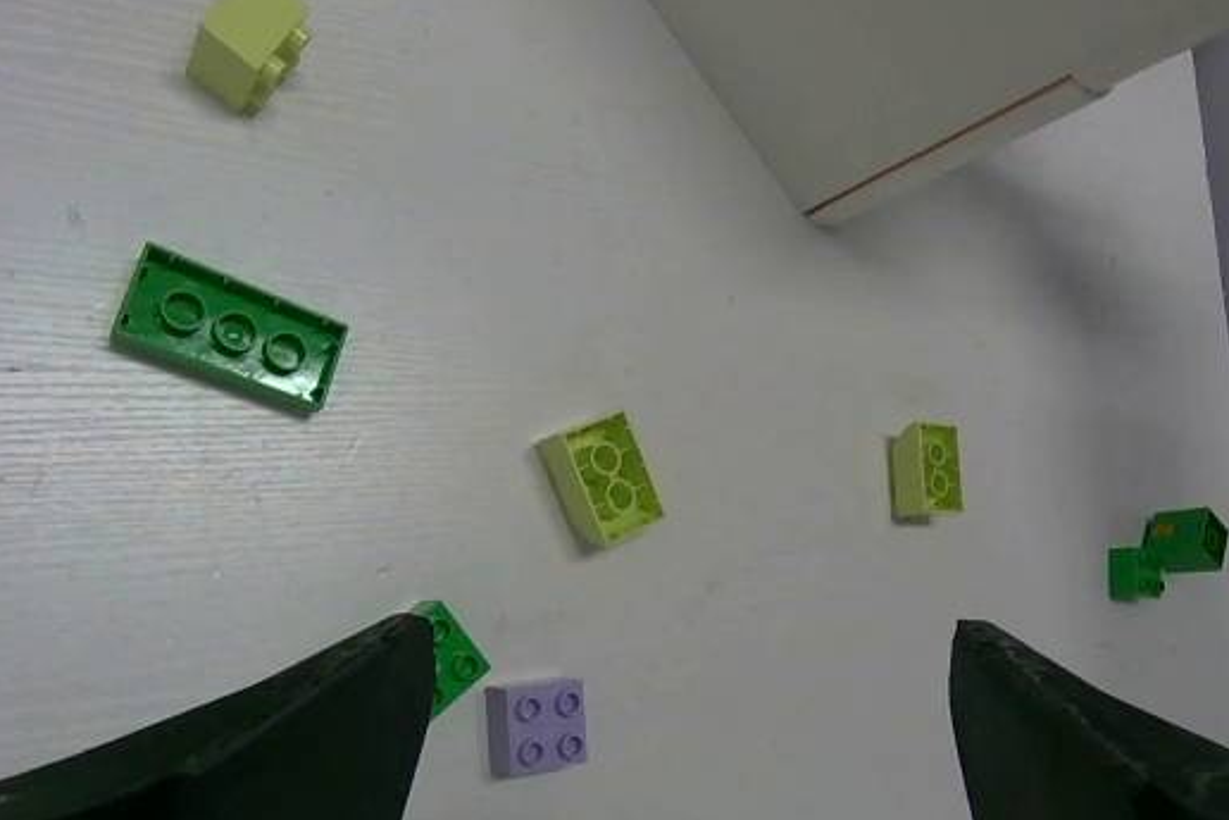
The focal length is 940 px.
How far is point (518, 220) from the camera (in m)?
0.377
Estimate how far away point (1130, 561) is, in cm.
60.8
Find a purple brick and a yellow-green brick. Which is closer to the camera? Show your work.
Purple brick: at (534, 721), depth: about 34.0 cm
Yellow-green brick: at (248, 46), depth: about 29.1 cm
Compare the depths: 29.1 < 34.0
Closer to the camera: yellow-green brick
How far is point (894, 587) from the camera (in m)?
0.489
